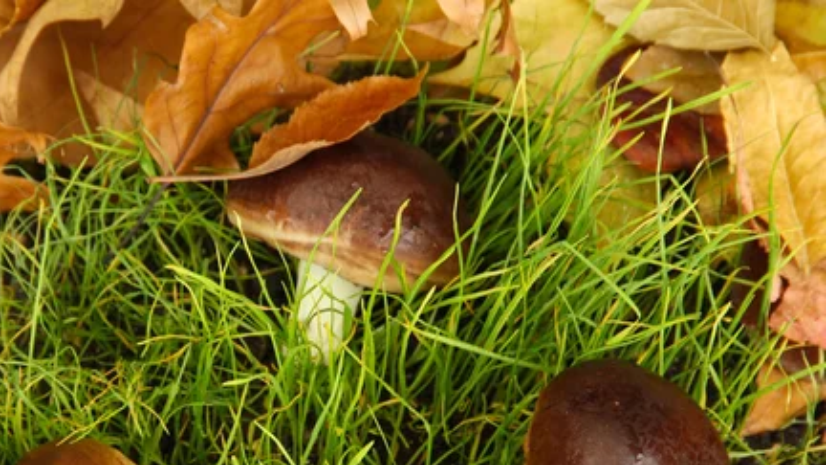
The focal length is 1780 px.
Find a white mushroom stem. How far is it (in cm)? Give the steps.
Position in the image: (324, 309)
Opposite edges: (322, 266), (327, 362)
Apparent size = sqrt((327 - 322)**2 + (362 - 266)**2) = 96 px
Actual size ~ 2.5 cm
Depth = focal length * actual size / apparent size = 1780 * 2.5 / 96 = 46.4 cm
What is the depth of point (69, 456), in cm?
42.3
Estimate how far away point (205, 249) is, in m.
0.490
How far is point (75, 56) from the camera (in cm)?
47.8
